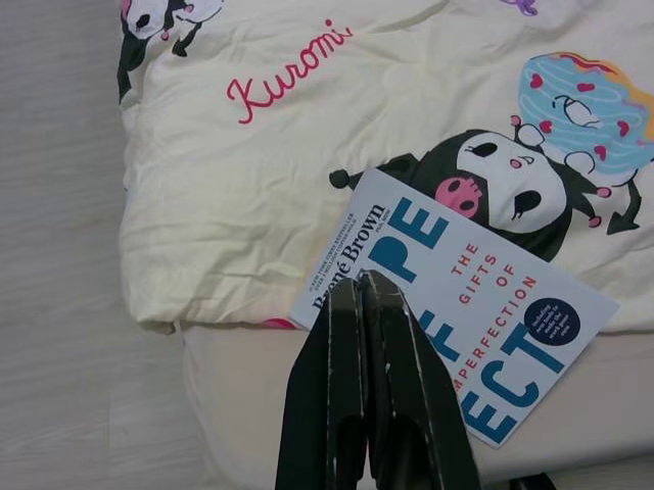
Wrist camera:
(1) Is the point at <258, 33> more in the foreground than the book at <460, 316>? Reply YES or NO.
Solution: NO.
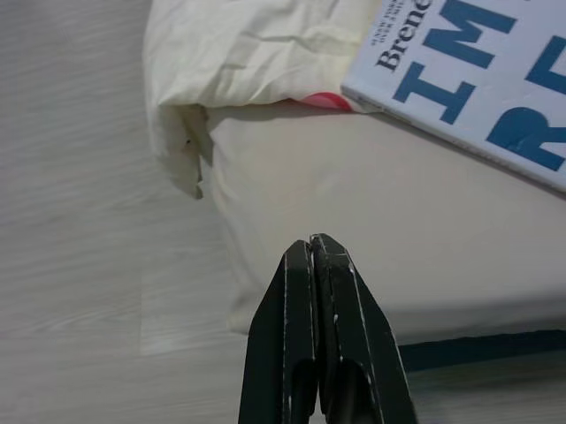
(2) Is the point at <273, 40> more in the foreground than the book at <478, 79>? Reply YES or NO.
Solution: NO.
